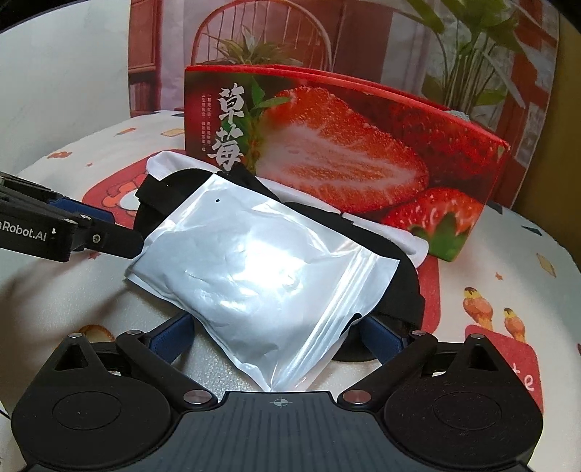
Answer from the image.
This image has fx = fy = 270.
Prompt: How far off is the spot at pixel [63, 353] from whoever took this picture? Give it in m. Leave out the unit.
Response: 0.064

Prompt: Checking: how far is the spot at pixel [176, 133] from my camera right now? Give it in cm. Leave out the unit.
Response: 42.8

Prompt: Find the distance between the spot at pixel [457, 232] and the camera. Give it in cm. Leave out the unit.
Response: 20.6

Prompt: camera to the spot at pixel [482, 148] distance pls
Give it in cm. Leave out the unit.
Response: 15.5

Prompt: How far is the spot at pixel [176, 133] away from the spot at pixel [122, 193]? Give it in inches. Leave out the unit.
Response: 8.9

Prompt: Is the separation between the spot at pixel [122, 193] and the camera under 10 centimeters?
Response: No.

